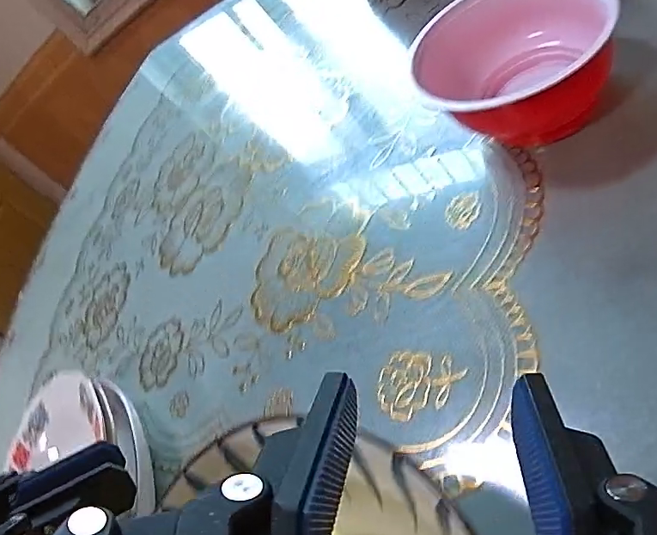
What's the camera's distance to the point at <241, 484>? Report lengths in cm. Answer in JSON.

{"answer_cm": 8.3}

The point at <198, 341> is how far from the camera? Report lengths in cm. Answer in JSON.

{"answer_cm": 36.2}

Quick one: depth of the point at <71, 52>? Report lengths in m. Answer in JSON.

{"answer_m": 1.851}

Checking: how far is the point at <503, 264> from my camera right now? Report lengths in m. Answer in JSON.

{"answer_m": 0.238}

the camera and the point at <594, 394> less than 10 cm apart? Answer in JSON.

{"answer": false}

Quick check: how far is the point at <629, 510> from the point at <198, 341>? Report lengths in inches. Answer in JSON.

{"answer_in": 12.9}

